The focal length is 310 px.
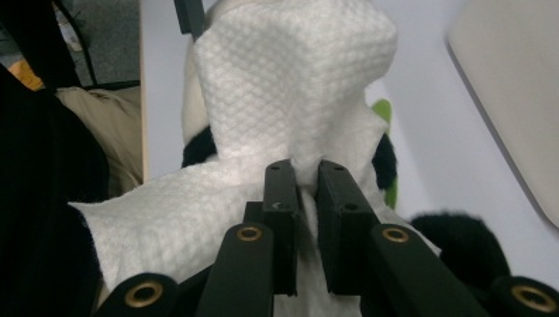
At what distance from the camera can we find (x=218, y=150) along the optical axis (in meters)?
0.136

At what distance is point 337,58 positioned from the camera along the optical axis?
9.2 cm

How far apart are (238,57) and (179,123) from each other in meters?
0.184

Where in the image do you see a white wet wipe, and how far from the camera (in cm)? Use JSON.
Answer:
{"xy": [285, 99], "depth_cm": 11.5}

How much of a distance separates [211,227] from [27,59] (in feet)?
1.879

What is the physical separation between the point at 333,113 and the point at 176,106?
0.223 m

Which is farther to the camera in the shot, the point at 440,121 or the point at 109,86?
the point at 109,86

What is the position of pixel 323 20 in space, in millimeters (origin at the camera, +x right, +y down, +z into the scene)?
(13, -41, 92)

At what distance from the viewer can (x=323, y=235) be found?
0.090 metres

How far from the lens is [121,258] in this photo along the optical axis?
9.2 centimetres

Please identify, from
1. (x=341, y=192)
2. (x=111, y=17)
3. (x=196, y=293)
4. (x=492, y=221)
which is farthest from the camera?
(x=111, y=17)

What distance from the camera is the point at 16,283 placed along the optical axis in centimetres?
25.1

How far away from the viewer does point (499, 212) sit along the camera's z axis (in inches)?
10.31

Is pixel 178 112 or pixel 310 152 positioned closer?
pixel 310 152

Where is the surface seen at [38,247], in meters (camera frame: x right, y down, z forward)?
(-0.216, 0.080, 0.267)

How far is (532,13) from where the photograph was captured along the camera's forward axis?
0.235 meters

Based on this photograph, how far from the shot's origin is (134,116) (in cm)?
38.7

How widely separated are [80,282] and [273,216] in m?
0.324
